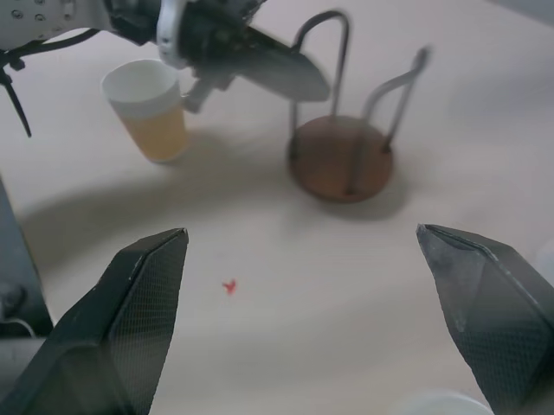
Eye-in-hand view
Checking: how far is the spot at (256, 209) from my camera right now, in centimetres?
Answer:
33.6cm
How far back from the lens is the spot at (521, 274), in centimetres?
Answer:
6.6cm
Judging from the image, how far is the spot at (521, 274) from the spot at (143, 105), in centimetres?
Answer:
32.1cm
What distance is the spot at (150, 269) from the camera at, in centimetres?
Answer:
7.4cm
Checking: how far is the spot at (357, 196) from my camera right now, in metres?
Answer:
0.338m
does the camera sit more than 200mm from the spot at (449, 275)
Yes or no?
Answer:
No
